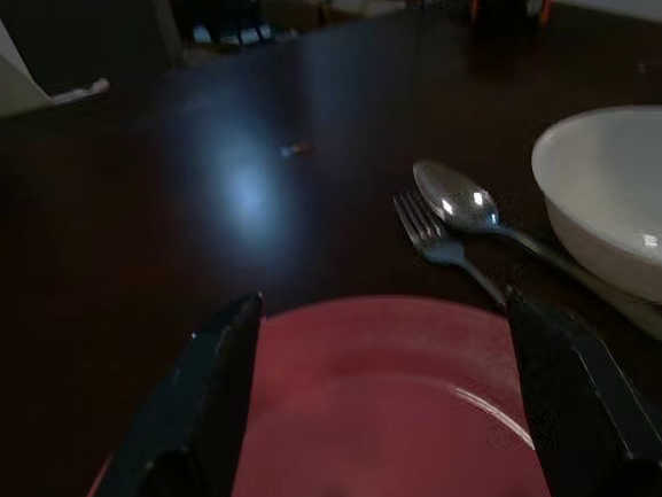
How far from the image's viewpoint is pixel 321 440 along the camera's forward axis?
0.632ft

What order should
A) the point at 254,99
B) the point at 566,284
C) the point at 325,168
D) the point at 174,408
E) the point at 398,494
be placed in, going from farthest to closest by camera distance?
1. the point at 254,99
2. the point at 325,168
3. the point at 566,284
4. the point at 398,494
5. the point at 174,408

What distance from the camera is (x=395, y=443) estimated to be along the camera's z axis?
0.190m

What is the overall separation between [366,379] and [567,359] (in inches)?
5.48

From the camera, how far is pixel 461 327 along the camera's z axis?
21.5cm

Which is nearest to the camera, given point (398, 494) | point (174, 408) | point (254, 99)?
point (174, 408)

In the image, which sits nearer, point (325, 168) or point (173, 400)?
point (173, 400)

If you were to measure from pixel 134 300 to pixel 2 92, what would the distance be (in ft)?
2.660

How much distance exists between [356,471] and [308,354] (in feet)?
0.180

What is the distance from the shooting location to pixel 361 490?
0.585 ft

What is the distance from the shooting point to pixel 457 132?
1.328 ft

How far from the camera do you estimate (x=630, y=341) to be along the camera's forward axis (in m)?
0.228

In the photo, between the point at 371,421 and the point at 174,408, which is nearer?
the point at 174,408

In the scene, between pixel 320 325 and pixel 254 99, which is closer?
pixel 320 325

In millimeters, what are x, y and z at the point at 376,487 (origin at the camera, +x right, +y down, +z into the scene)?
(18, 90, 179)

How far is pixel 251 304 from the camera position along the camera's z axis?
0.102m

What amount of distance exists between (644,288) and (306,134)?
0.961 ft

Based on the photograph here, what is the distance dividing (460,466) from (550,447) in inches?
4.26

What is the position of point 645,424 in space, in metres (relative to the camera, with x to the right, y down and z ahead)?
(0.045, 0.025, 0.066)

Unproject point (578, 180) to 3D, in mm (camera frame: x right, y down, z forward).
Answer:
(157, -43, 293)

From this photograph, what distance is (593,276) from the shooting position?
0.838 feet

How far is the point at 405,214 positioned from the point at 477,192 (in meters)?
0.049

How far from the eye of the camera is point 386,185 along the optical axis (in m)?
0.353
